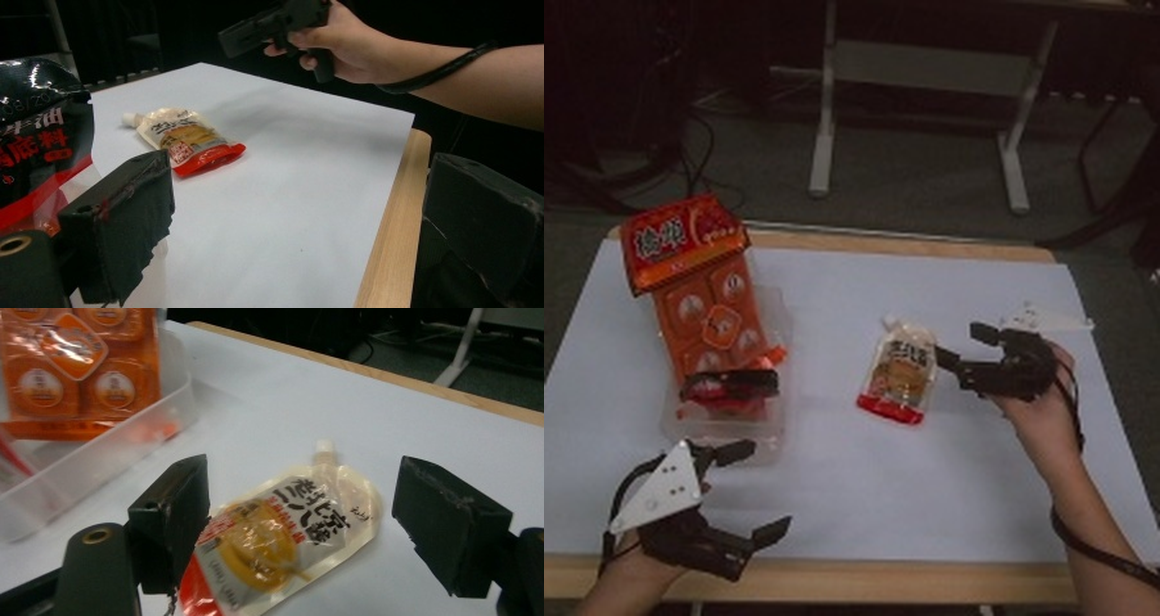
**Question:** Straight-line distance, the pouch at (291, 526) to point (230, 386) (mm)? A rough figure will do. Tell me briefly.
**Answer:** I'd say 240 millimeters.

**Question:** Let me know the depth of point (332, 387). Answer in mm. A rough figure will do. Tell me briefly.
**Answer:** I'd say 354 millimeters.

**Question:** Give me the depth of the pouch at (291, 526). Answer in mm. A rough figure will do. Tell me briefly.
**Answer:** About 206 millimeters from the camera.

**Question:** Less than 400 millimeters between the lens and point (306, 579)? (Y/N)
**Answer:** Y

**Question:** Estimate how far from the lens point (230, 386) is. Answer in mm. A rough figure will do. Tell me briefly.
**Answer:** That's 382 millimeters.

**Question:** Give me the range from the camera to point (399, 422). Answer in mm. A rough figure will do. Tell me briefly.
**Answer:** About 298 millimeters from the camera.

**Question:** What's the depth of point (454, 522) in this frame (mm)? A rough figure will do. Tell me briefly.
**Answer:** Its depth is about 69 millimeters.

